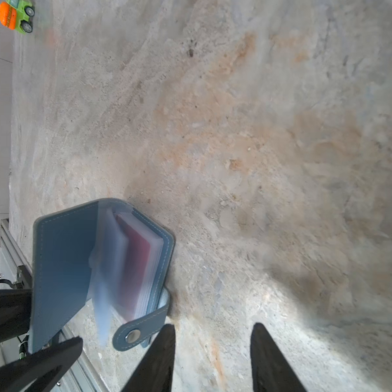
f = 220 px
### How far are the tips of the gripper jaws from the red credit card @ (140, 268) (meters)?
Approx. 0.099 m

